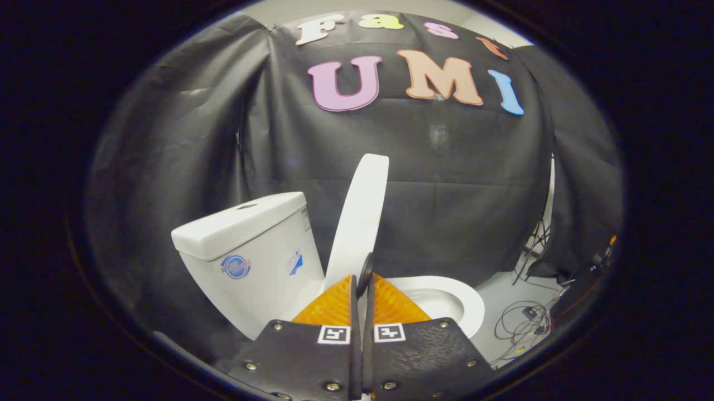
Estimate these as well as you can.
Q: Need the farther of the tank at pixel (245, 250) and the surface at (315, 316) from the camera. Reply in plain English.
A: That's the tank at pixel (245, 250).
Q: Say whether the surface at (415, 89) is located less than 300 mm from the camera that shot this.
A: No.
Q: Length of the straight line joining the tank at pixel (245, 250) and the surface at (315, 316)? Reply in plain English.
A: 215 mm or so.
Q: What depth would a depth sensor at the camera report for the surface at (348, 291)? Reply in plain English.
A: 113 mm, roughly.
